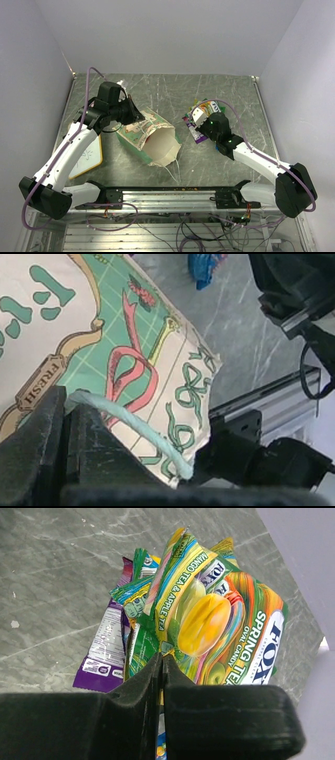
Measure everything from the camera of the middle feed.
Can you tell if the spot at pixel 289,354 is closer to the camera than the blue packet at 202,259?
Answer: no
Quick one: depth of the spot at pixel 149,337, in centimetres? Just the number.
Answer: 20
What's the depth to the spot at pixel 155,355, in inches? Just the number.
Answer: 8
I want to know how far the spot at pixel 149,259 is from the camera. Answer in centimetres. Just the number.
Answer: 50
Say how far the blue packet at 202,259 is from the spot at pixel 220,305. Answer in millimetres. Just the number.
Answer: 98
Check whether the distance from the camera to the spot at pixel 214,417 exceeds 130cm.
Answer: no
